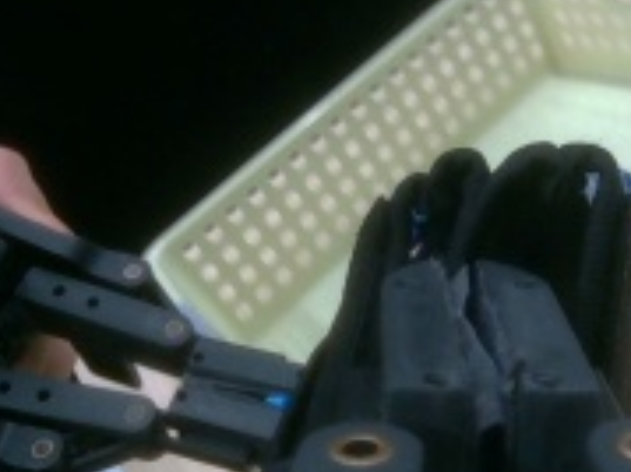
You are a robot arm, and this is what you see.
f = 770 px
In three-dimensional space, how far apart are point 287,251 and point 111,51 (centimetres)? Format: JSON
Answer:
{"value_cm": 55.7}
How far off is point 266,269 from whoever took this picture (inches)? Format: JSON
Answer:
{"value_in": 17.1}
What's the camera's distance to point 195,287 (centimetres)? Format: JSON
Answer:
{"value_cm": 42.0}
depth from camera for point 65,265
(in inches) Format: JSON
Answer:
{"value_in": 8.7}
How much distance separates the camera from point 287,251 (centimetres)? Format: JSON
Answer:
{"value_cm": 43.7}
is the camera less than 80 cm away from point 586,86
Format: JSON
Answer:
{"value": true}
